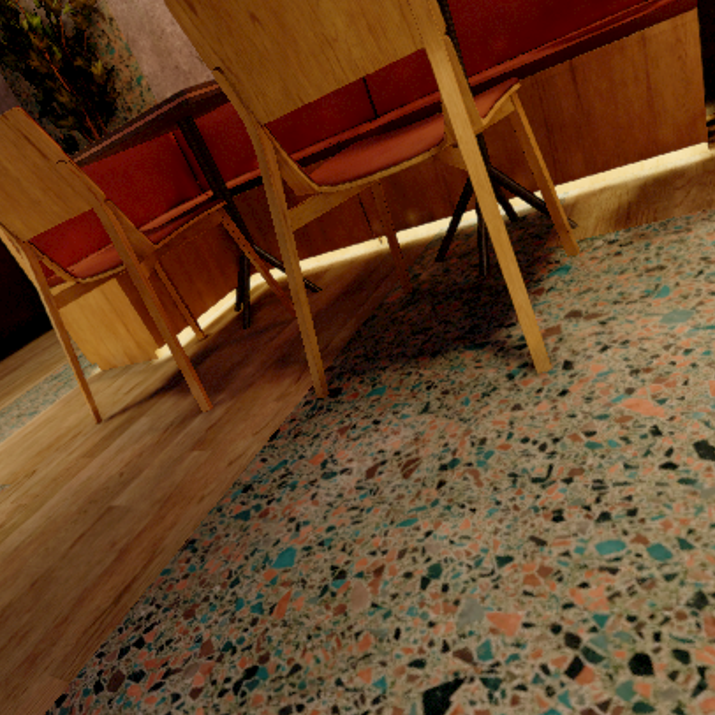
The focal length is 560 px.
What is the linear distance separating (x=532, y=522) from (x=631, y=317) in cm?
58

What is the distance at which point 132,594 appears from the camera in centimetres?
100

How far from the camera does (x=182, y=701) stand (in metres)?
0.74

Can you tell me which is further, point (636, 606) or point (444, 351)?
point (444, 351)

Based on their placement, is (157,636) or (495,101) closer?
(157,636)

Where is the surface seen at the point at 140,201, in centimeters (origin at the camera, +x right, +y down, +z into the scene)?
(-106, -74, 286)

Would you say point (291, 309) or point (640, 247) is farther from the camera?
point (291, 309)

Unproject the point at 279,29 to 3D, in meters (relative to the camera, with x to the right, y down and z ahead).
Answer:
(-0.14, -0.56, 1.05)

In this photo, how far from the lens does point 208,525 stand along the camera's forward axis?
43.4 inches

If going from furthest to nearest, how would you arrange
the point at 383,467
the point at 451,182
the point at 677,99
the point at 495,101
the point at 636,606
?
the point at 451,182 → the point at 677,99 → the point at 495,101 → the point at 383,467 → the point at 636,606

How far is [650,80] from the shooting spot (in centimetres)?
181

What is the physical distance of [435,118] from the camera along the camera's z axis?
4.45 ft

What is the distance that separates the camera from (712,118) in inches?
85.3

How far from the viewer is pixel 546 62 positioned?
1.89 meters

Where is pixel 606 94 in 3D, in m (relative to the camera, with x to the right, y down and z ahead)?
(0.78, -0.81, 1.88)

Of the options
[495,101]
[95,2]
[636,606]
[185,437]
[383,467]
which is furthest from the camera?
[95,2]

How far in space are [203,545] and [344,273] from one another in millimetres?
1489

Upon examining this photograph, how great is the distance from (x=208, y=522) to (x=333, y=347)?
71 cm

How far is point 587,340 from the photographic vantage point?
1157mm

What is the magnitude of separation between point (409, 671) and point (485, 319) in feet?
3.13

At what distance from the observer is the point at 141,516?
1.24 metres

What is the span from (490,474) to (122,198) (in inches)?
97.5

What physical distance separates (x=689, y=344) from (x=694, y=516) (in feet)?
1.39
